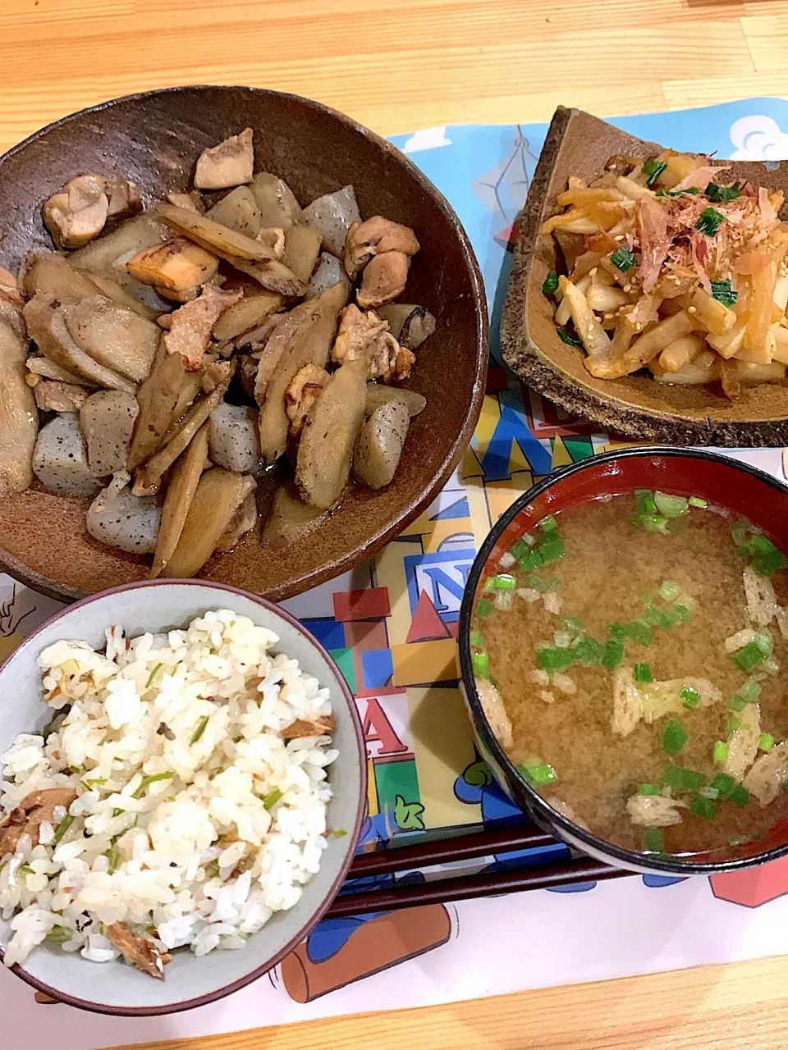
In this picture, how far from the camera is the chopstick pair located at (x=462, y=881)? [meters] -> 0.390 m
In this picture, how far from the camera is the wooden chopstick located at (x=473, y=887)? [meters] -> 0.386 m
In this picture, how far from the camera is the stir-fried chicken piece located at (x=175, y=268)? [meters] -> 0.439 m
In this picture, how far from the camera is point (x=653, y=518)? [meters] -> 0.414 m
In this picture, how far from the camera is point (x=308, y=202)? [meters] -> 0.498 m
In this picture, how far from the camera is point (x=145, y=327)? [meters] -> 0.438 m
